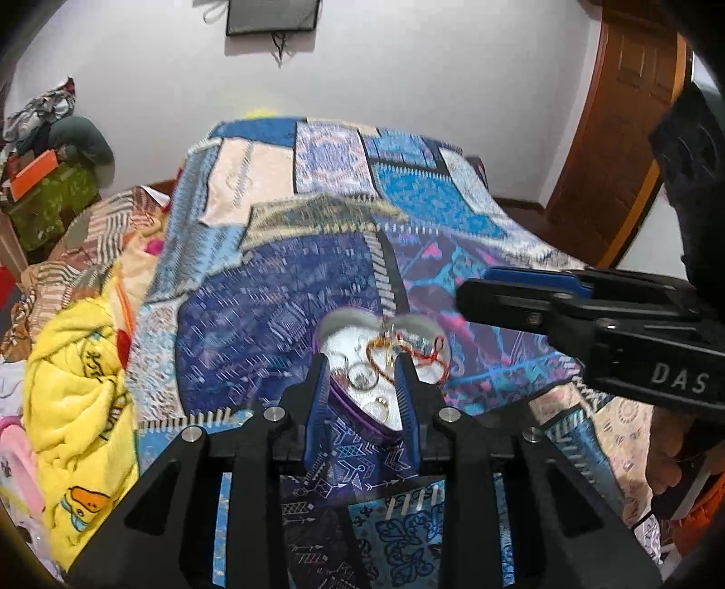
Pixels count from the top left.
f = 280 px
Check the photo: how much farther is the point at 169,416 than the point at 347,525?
5.7 centimetres behind.

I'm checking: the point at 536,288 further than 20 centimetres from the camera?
no

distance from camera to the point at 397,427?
15.3 centimetres, roughly.

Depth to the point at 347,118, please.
The point at 347,118 sits about 120.4 centimetres away.

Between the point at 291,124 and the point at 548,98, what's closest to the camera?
The point at 291,124, I think.

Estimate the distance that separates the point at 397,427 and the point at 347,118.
142.6 centimetres or so.

